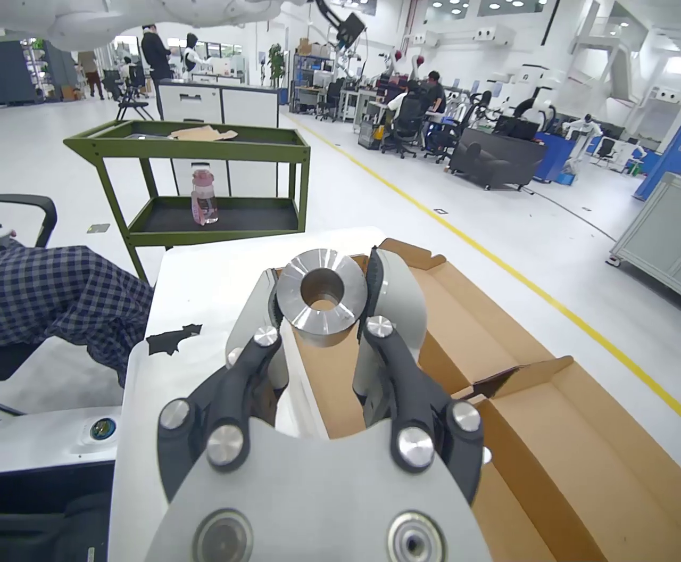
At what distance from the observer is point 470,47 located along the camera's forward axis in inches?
187.05

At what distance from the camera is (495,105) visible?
306.7cm

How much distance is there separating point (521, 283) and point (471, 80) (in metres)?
5.43

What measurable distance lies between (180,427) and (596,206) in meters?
4.38

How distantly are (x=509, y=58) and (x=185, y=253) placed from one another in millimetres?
6631

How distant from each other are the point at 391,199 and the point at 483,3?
5383 mm

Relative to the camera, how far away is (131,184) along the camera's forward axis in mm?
2160

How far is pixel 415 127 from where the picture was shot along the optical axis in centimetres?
373.3

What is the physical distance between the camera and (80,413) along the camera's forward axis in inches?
20.69

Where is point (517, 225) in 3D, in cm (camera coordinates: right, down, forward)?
(167.2, -39.7, 218.5)

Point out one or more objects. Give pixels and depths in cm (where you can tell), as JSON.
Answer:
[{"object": "green cart", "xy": [202, 175], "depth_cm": 97.9}, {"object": "shiny metal ring", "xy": [322, 298]}]

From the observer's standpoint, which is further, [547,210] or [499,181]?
[499,181]

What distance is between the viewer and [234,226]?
3.484 feet

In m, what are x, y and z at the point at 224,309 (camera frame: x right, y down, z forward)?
(-0.208, 0.076, 0.489)

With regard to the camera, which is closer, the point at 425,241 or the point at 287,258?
the point at 287,258

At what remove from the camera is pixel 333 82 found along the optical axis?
4.89 metres

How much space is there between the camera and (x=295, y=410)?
1.162ft

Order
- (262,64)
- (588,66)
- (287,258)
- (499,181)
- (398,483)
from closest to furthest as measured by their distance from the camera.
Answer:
(398,483), (287,258), (499,181), (588,66), (262,64)
